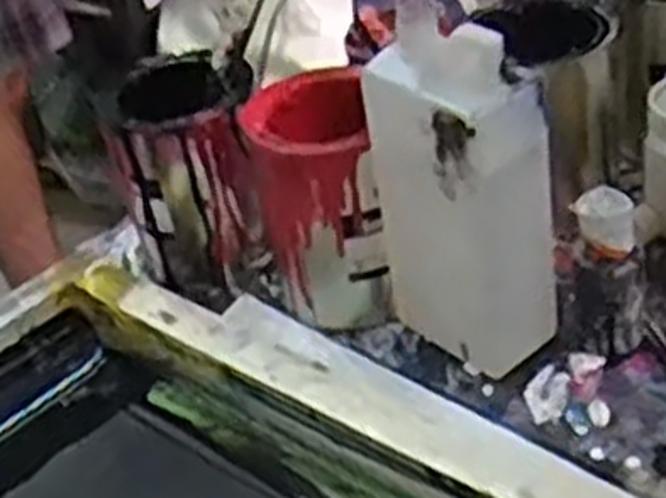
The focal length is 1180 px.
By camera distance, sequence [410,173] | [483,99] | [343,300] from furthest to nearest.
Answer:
[343,300] > [410,173] > [483,99]

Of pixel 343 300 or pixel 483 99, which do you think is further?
pixel 343 300

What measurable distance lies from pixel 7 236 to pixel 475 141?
1634 millimetres

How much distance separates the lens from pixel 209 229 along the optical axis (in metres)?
0.86

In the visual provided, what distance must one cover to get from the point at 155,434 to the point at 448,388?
185 millimetres

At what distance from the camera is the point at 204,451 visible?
722 millimetres

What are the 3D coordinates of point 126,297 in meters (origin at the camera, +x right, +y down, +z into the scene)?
(-0.140, 0.033, 0.818)

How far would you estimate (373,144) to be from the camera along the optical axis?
2.328 ft

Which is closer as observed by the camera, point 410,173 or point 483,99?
point 483,99

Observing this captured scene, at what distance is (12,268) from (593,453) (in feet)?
5.43

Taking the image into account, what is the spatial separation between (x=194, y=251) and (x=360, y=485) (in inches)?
11.13

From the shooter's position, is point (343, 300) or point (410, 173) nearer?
point (410, 173)

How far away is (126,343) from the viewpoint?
0.81 m

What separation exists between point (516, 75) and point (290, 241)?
0.20m

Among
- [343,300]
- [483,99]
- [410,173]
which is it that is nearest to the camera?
[483,99]

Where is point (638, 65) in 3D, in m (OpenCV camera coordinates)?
(0.226, -0.137, 0.857)

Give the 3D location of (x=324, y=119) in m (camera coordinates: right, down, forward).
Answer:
(-0.005, -0.084, 0.762)

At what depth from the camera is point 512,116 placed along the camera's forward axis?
2.095ft

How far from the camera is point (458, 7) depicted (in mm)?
866

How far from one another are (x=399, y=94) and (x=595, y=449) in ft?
0.77

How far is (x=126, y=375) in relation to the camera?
85.2 centimetres

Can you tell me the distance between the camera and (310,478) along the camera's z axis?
67.8 centimetres

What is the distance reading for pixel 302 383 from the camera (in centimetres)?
69.1
